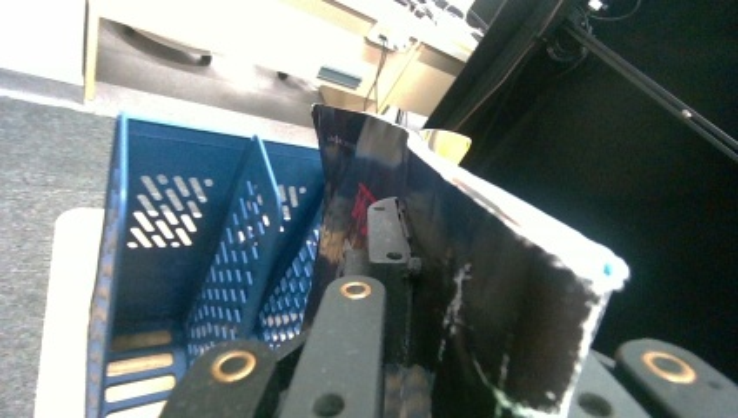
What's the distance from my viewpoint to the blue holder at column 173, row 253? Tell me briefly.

33.4 cm or so.

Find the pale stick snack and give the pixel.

This photo doesn't show any pale stick snack.

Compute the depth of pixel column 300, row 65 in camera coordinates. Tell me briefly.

I'd estimate 160.4 cm.

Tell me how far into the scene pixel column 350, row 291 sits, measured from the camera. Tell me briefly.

It's 7.5 cm away.

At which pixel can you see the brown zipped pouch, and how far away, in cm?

There isn't a brown zipped pouch in this view.

